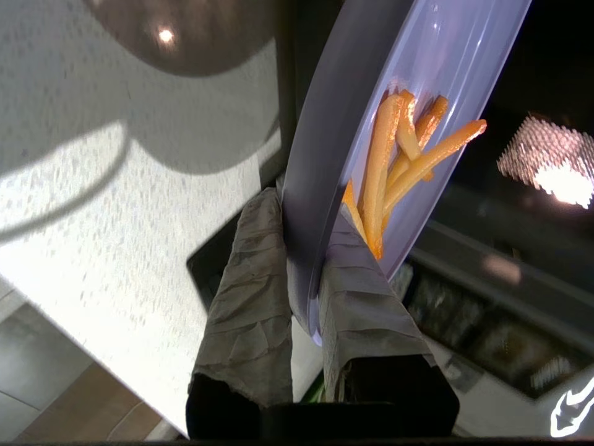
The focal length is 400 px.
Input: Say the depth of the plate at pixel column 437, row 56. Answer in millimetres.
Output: Approximately 190 mm.
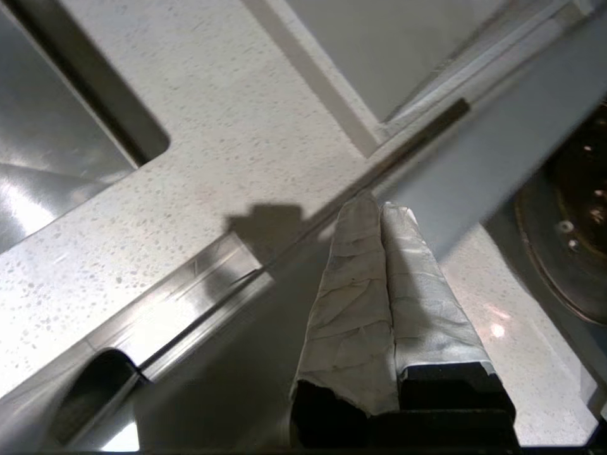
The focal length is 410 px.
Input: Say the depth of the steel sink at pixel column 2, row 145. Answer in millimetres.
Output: Approximately 408 mm.
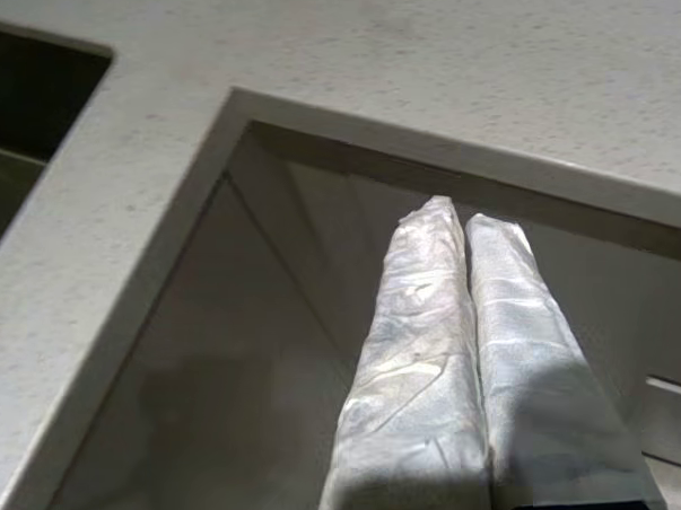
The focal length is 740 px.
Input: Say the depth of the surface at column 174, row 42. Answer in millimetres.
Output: Approximately 549 mm.
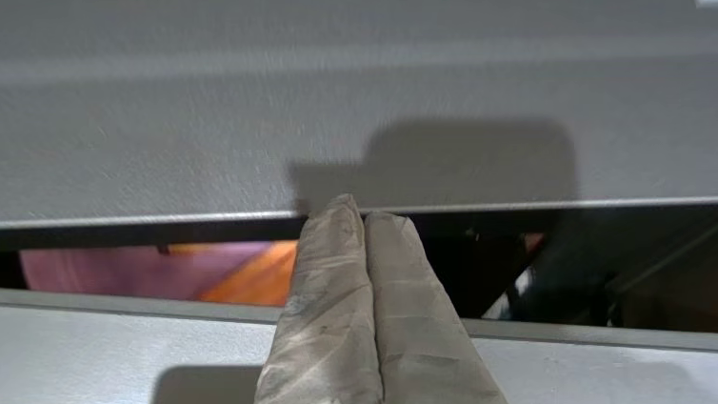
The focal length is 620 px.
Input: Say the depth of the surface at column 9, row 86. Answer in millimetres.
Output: Approximately 143 mm.
